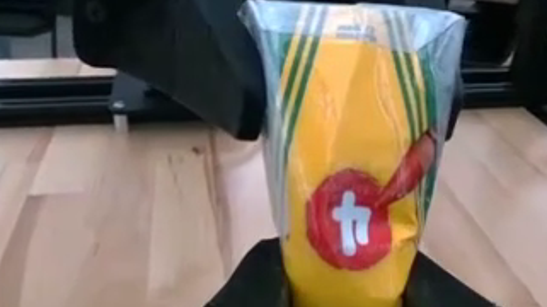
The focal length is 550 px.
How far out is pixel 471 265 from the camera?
13.86 inches

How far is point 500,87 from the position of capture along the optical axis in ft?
1.887

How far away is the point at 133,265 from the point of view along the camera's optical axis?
0.346 meters

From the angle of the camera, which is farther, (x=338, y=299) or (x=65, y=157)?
(x=65, y=157)

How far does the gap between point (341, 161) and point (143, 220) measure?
0.325m

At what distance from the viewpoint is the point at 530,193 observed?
16.88 inches

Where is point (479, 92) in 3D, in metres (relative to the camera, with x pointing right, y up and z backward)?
(0.213, 0.062, -0.567)

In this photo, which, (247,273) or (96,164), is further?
(96,164)

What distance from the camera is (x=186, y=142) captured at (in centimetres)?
48.9

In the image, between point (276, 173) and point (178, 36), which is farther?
point (178, 36)

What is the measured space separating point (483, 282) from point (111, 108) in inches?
13.66

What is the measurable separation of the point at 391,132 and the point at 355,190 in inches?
0.41

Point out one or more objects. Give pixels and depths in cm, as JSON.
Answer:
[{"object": "crayon box", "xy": [353, 229], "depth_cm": 8.2}]

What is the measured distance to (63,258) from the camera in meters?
0.352

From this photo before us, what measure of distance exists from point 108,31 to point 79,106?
393mm

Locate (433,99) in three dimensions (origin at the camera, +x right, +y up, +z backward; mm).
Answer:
(25, 9, -88)

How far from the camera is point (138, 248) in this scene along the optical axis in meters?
0.361

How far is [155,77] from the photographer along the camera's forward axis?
12.4cm
